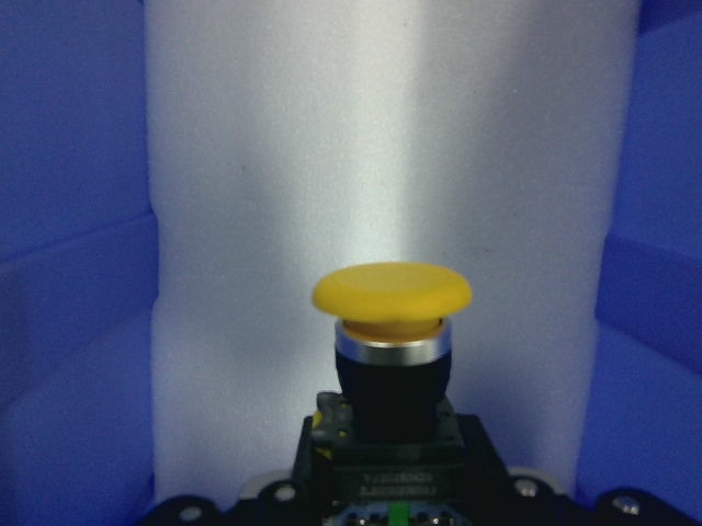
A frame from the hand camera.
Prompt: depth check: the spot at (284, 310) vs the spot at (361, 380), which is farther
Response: That would be the spot at (284, 310).

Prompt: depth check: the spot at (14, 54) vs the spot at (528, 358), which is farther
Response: That would be the spot at (528, 358).

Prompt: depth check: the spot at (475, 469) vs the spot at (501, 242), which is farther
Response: That would be the spot at (501, 242).

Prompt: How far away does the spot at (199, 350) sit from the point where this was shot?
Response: The spot at (199, 350) sits about 20.0 cm away.

